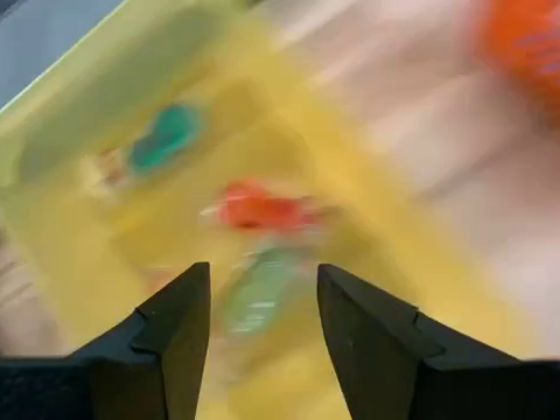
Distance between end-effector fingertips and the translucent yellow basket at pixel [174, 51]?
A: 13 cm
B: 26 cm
A
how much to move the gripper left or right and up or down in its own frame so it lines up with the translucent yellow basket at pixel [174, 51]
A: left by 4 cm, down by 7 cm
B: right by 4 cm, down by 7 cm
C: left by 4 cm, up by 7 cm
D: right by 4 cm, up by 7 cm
C
